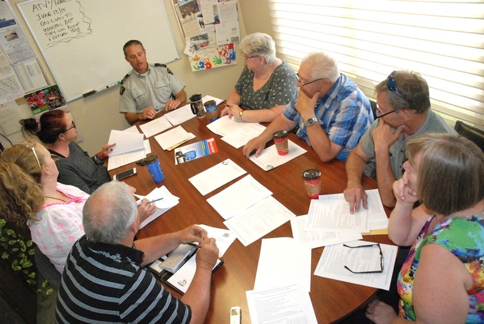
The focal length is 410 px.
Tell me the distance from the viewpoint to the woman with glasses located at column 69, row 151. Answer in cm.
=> 219.1 centimeters
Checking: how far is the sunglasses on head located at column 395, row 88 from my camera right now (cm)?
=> 143.8 centimeters
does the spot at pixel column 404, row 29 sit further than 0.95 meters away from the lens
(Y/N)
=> Y
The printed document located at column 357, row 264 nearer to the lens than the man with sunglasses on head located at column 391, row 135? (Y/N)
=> Y
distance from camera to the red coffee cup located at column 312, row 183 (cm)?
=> 144.1 centimeters
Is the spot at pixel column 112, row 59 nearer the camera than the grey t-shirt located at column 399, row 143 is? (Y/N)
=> N
